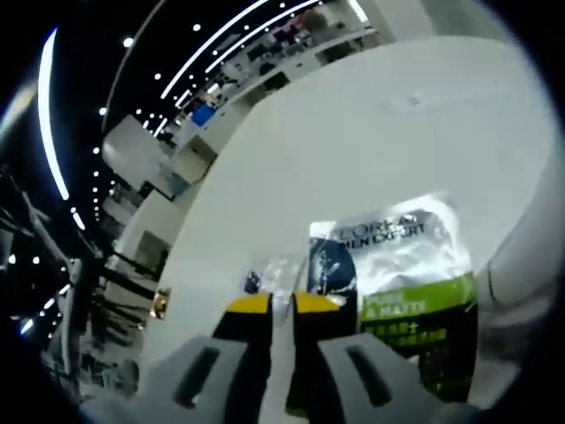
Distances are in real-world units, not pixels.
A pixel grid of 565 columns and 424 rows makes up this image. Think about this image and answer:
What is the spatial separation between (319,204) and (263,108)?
0.553 m

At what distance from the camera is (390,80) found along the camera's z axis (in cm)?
22.6

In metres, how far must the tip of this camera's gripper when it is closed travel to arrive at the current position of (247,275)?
0.063

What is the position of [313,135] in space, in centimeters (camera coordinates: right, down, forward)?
(4.5, -10.9, 25.1)

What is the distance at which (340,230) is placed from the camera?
0.451 ft

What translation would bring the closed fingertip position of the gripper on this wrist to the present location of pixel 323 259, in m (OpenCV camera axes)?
(0.018, -0.020, 0.002)

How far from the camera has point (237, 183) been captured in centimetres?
31.0

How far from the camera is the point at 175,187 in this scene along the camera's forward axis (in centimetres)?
367.5

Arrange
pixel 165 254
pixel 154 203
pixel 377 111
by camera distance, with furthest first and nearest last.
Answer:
pixel 165 254
pixel 154 203
pixel 377 111

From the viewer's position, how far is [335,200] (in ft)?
0.522

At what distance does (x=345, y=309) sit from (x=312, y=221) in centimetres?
8.4

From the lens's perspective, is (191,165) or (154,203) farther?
(191,165)

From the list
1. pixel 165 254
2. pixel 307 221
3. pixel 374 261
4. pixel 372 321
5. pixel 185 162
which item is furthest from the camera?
pixel 185 162

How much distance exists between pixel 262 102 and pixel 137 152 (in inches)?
162.49

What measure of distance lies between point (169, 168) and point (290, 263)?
4.455m

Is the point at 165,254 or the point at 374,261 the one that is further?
the point at 165,254

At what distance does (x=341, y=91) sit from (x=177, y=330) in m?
0.493

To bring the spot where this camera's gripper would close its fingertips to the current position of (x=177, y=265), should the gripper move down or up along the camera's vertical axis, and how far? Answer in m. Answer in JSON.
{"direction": "down", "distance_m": 0.042}

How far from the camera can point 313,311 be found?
0.282 ft

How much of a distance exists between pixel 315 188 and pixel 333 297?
11.0cm

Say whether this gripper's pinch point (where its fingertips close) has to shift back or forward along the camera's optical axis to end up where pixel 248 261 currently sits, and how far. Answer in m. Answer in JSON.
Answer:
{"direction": "forward", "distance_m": 0.053}

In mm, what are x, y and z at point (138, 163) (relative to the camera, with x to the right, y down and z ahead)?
(-3248, -1047, 3110)

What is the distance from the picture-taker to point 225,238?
0.757 ft

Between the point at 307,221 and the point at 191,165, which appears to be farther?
the point at 191,165

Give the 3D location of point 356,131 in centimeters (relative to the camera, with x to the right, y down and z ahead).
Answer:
(9.0, -9.7, 20.0)

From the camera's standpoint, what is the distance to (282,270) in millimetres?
150

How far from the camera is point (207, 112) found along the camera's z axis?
7.748 feet
